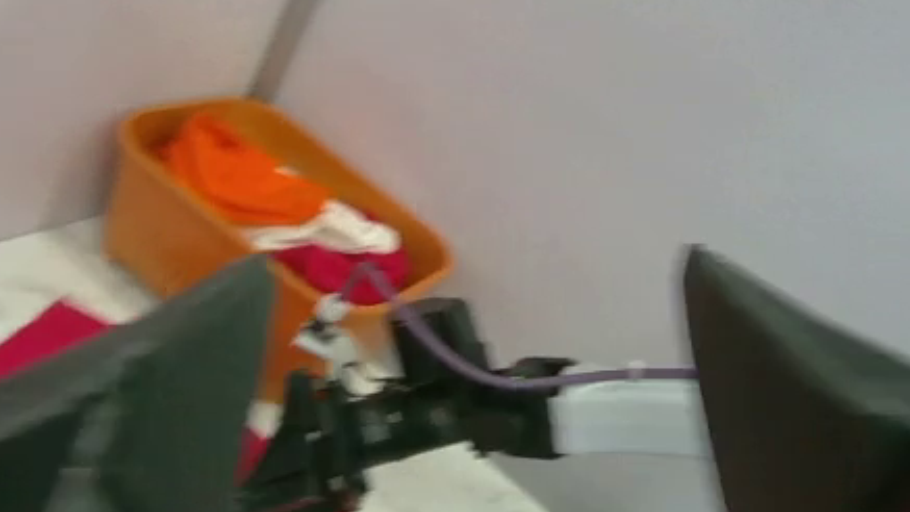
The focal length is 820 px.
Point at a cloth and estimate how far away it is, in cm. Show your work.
Pixel: (209, 159)
Endpoints: (176, 137), (304, 222)
Apparent span = sqrt((304 - 176)^2 + (222 - 137)^2) = 154 px
True span ≈ 17.7 cm
Depth = focal length * true span / apparent span = 820 * 17.7 / 154 = 94.2 cm
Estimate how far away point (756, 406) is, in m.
0.110
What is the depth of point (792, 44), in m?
0.831
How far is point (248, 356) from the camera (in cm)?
14.0
